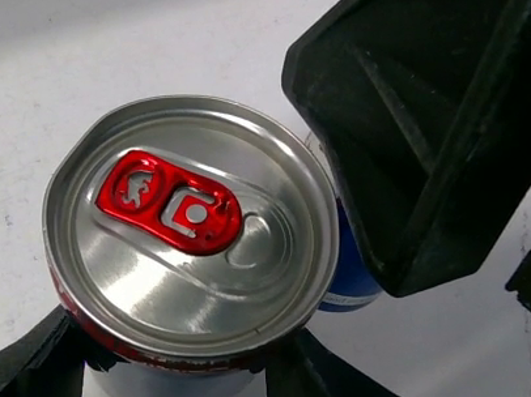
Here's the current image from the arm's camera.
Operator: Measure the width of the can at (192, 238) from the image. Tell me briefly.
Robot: That'd be about 0.057 m.
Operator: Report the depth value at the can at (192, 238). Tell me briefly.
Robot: 0.098 m.
